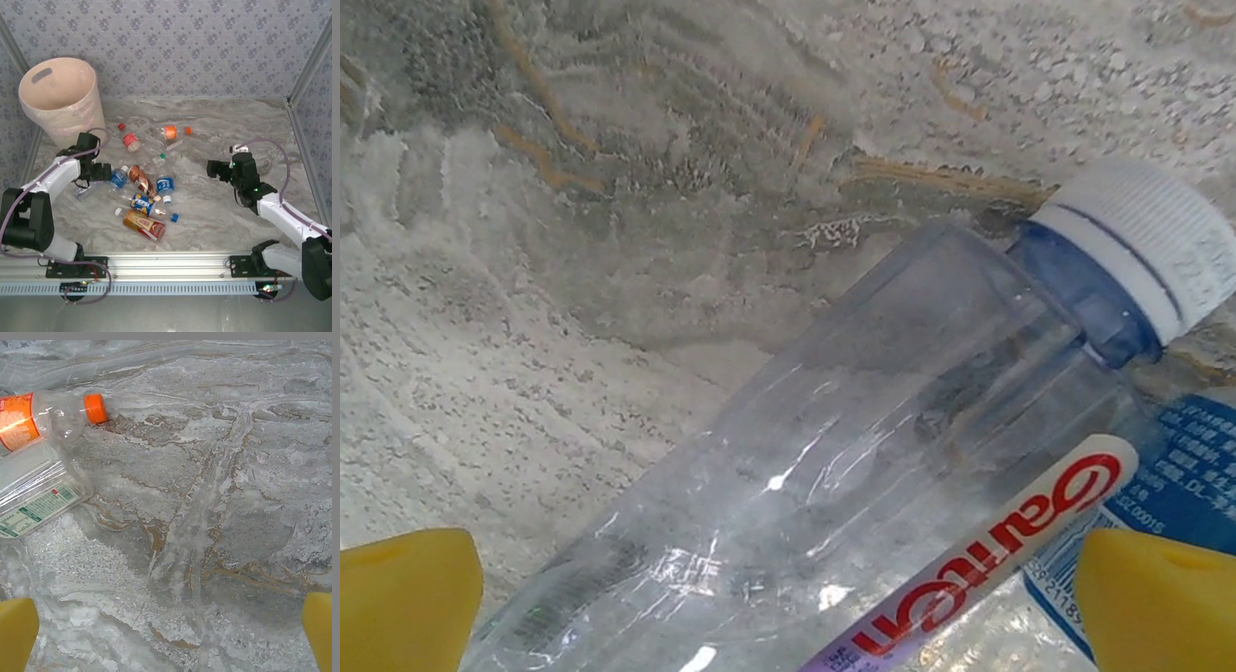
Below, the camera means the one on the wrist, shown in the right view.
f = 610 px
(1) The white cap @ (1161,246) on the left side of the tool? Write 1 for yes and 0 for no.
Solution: 0
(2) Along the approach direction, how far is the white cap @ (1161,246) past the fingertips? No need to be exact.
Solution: About 2 centimetres
